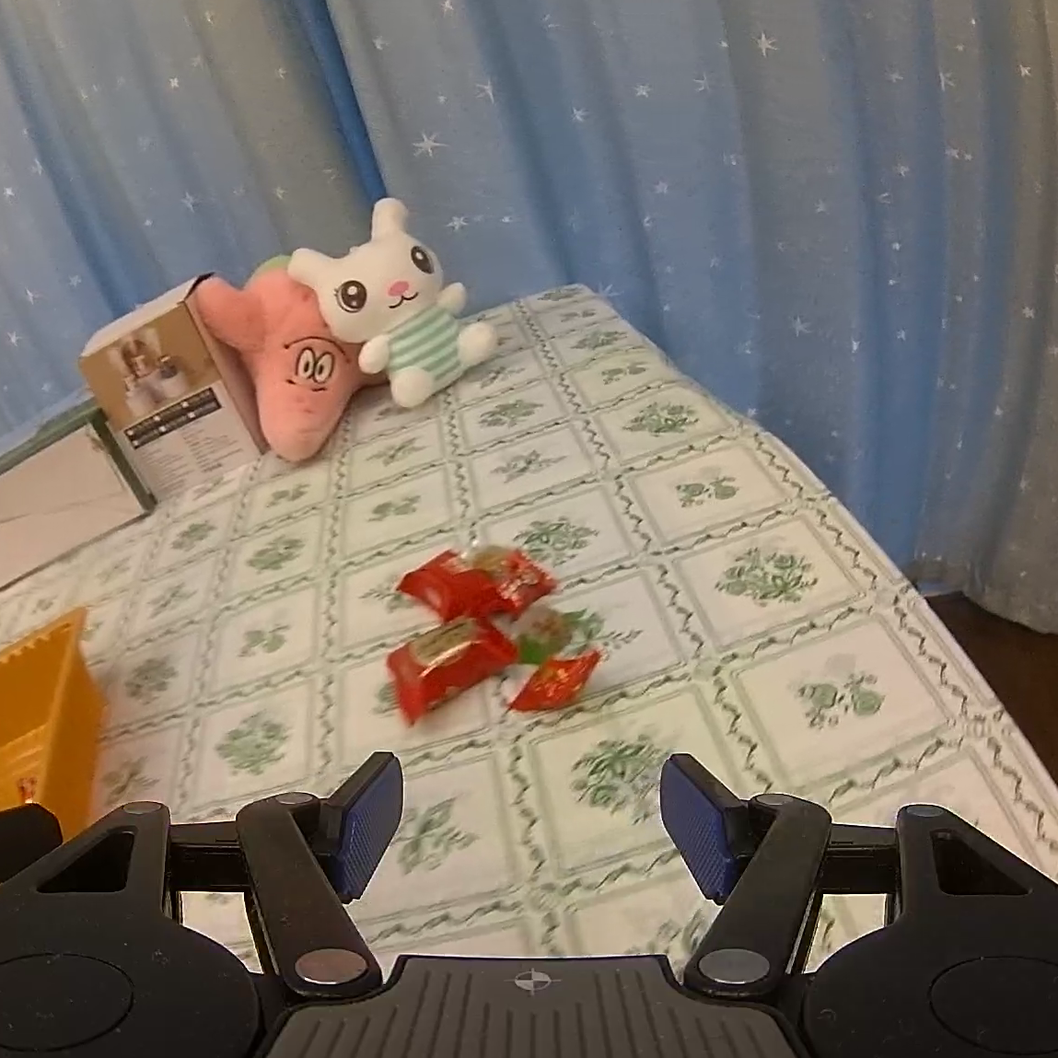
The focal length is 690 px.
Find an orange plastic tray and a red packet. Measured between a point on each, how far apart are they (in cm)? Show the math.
Orange plastic tray: pixel (14, 724), depth ≈ 43.5 cm
Red packet: pixel (443, 662), depth ≈ 34.6 cm
Gap across the image ≈ 37.7 cm
Depth gap = 43.5 - 34.6 = 8.9 cm
Total distance = sqrt(gap across the image^2 + depth gap^2) = sqrt(37.7^2 + 8.9^2) = 38.7 cm
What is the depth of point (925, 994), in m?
0.048
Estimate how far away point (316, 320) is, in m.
0.594
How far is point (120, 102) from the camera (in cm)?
59.2
